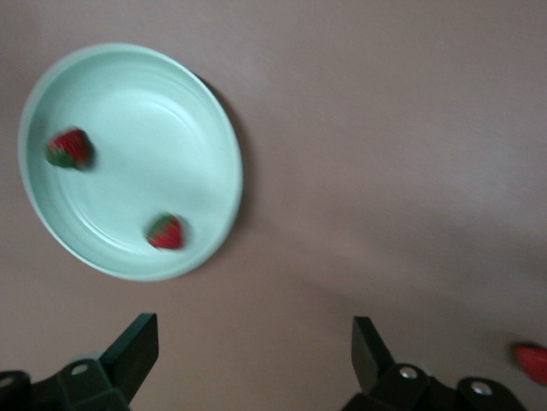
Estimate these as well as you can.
Operator: Check whether the pale mint-green plate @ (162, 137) lies right of the TCP. Return a boolean.
Robot: False
Operator: Check whether the red strawberry @ (164, 235) lies right of the TCP. Return a boolean.
Robot: False
Operator: Point the gripper at the pale mint-green plate: going by the camera picture, up or down?
Robot: Up, toward the pale mint-green plate.
